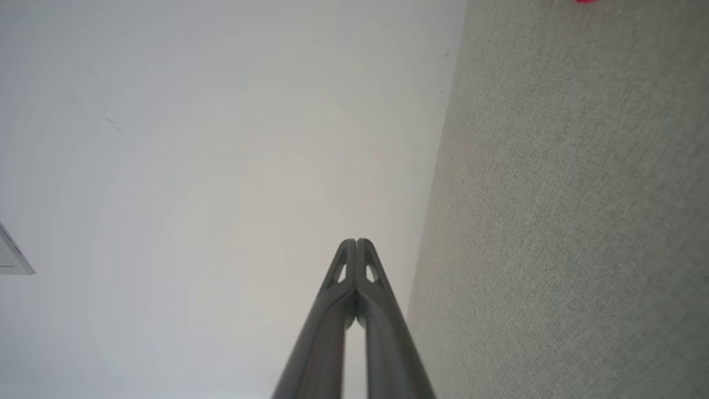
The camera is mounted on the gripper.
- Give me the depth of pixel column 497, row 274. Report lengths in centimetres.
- about 21 centimetres
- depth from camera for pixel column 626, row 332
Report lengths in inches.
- about 5 inches
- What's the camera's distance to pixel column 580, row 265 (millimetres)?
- about 140 millimetres
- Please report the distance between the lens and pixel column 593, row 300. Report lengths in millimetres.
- about 133 millimetres
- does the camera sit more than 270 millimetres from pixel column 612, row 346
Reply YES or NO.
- NO
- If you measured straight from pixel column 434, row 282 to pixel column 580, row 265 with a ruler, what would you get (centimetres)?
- about 21 centimetres
